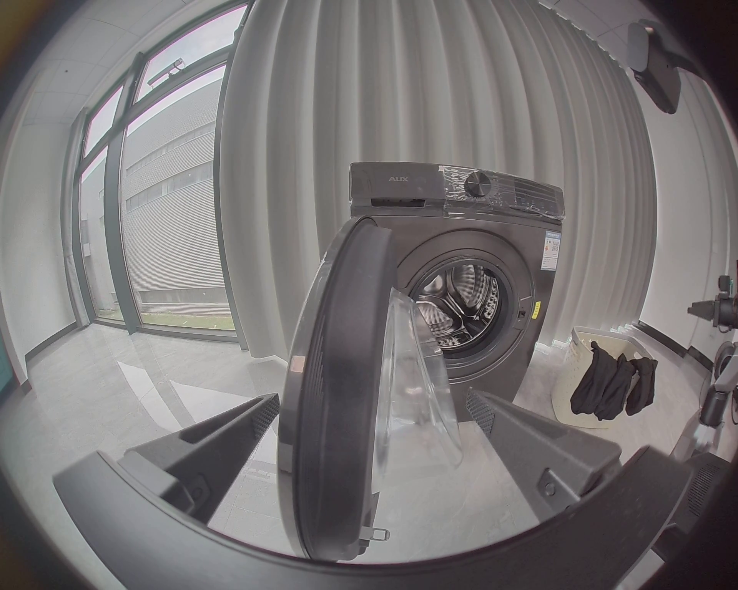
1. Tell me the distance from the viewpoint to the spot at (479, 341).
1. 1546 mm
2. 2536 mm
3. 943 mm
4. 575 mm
4
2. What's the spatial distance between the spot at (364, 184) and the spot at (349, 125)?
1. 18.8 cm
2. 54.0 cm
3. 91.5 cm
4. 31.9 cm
2
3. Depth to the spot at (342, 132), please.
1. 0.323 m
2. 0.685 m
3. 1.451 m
2
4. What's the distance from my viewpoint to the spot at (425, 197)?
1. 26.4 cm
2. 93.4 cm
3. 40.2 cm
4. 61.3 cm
3
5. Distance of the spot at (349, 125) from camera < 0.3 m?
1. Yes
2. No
2
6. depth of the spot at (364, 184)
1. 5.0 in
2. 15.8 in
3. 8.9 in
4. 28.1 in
2
